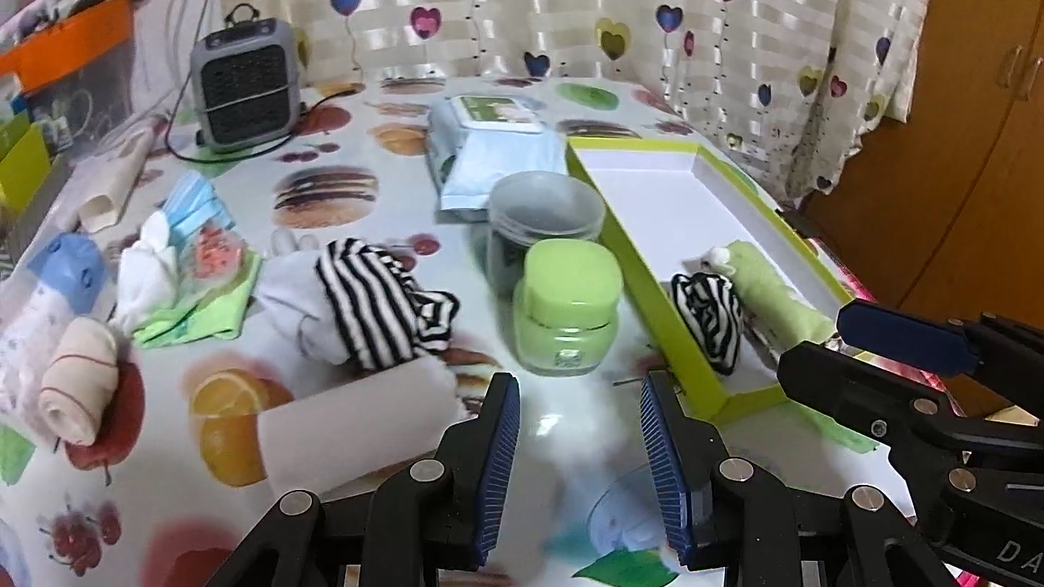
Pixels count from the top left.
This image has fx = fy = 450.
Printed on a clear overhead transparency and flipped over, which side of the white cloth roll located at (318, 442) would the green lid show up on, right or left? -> left
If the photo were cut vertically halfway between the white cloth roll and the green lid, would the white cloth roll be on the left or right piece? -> left
